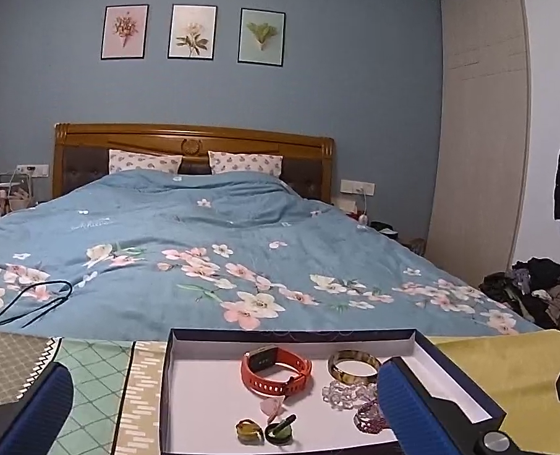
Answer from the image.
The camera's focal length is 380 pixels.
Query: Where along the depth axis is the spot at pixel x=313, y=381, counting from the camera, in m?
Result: 0.366 m
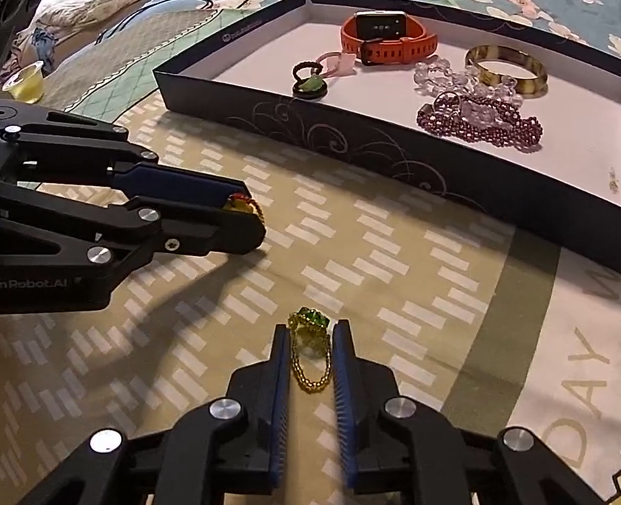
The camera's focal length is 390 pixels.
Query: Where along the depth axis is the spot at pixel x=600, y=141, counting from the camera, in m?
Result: 0.179 m
